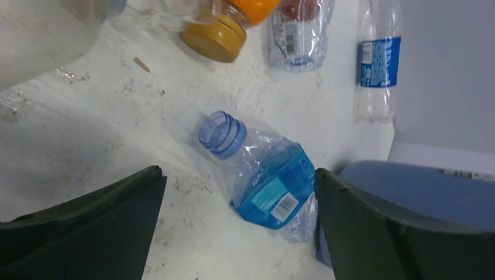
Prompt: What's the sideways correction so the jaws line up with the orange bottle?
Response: left by 14 mm

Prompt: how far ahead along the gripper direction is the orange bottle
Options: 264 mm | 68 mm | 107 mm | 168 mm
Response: 68 mm

